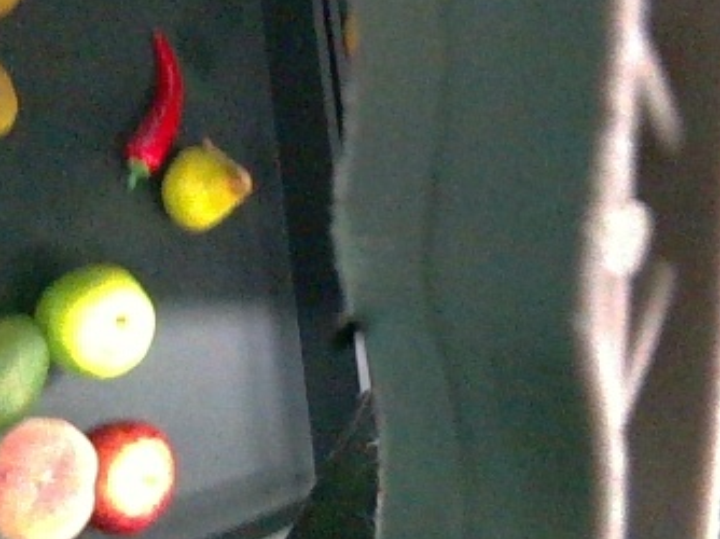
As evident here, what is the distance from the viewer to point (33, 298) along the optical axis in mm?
611

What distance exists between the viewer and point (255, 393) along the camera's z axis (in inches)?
33.81

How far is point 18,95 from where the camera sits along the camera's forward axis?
619mm

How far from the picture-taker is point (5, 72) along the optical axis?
0.612 metres

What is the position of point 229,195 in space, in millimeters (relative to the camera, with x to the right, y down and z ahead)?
(-115, -66, 755)

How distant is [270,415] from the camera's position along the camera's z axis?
879 mm

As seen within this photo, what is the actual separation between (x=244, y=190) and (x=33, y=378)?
0.915 ft

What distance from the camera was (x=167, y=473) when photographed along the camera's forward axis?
62.4cm

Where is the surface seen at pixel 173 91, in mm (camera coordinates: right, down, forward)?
(-166, -159, 757)

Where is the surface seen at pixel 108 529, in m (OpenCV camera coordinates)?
(-0.174, 0.179, 0.595)

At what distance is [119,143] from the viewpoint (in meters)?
0.716

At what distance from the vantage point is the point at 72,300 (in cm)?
58.8

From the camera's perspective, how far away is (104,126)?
701 mm
